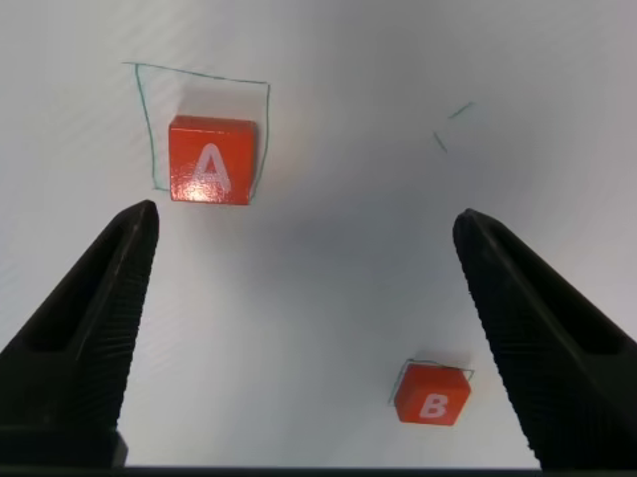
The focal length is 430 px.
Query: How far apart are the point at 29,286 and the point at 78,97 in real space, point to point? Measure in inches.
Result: 3.7 inches.
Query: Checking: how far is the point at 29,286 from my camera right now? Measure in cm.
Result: 18.4 centimeters.
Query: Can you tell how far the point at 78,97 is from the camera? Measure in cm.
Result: 14.8 centimeters.
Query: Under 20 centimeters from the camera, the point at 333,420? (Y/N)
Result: N.
